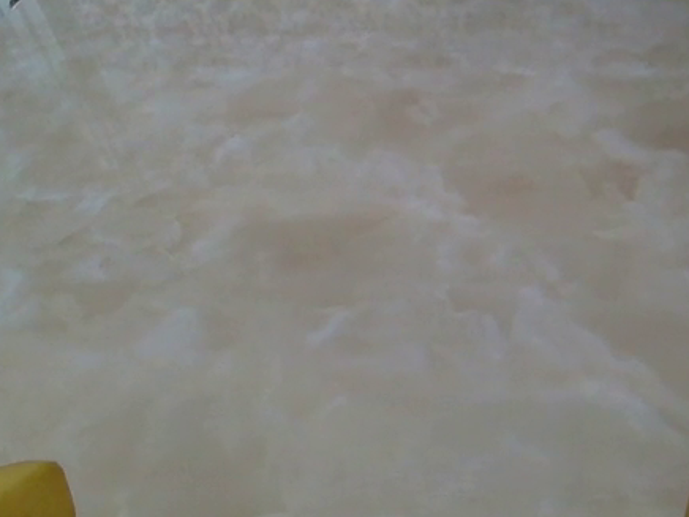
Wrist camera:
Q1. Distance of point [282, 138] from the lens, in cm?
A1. It's 26.5 cm away.

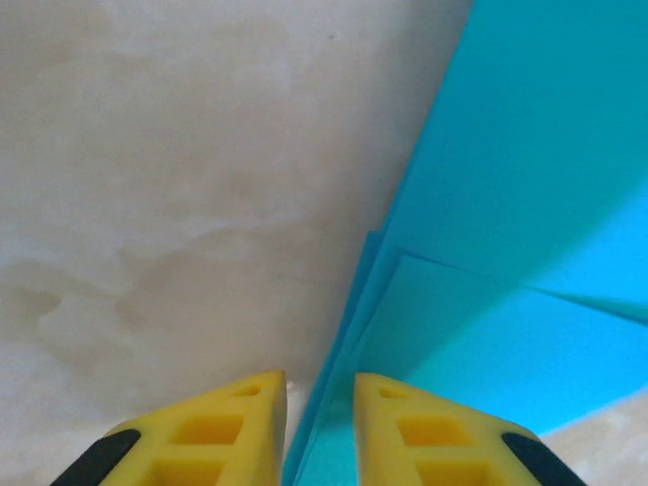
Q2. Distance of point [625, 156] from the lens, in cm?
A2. It's 9.5 cm away.

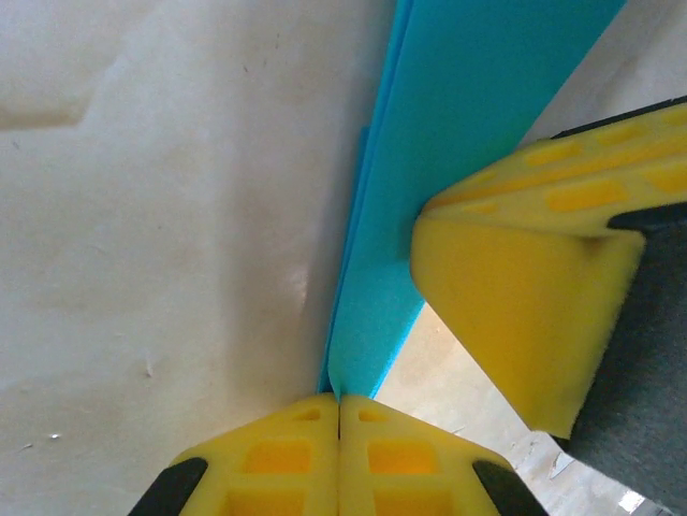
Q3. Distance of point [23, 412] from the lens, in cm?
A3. It's 6.3 cm away.

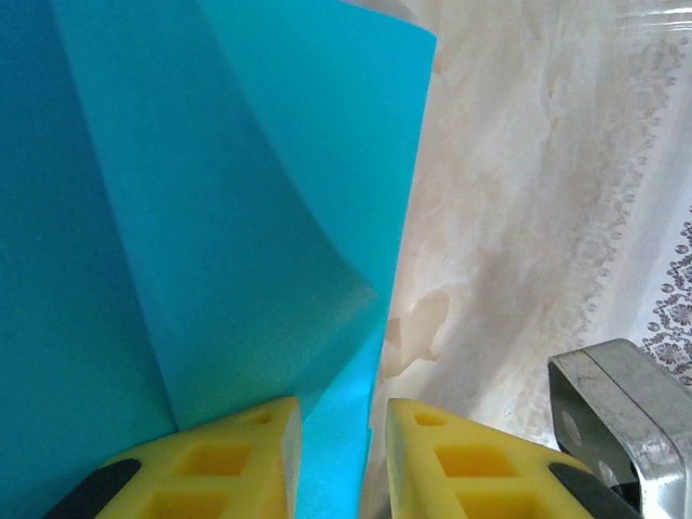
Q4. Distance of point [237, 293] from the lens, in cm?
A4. It's 7.3 cm away.

